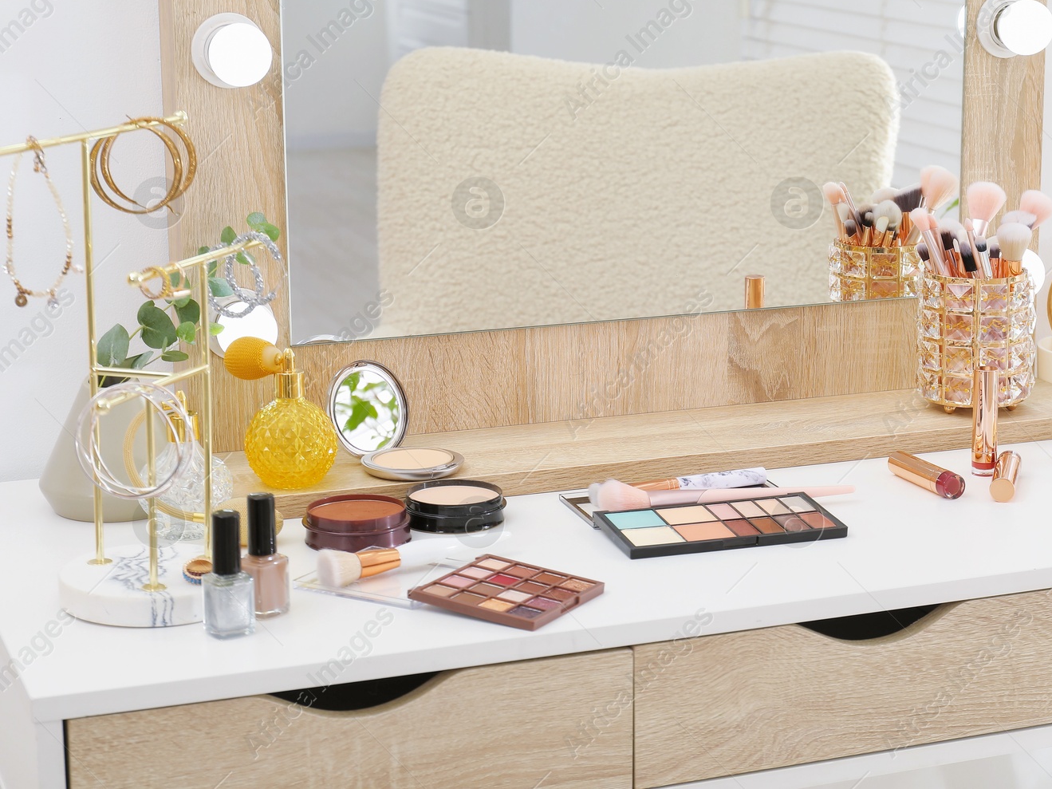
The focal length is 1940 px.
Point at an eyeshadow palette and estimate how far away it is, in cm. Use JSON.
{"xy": [719, 526], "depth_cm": 127.8}
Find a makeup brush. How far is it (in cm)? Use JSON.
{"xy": [651, 499], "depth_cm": 131.9}
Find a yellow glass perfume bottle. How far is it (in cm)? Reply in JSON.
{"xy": [284, 422], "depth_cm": 129.8}
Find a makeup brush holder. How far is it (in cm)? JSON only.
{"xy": [975, 337], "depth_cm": 146.1}
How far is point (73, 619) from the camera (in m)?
1.150
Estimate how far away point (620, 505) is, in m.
1.303
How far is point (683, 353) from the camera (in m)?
1.506
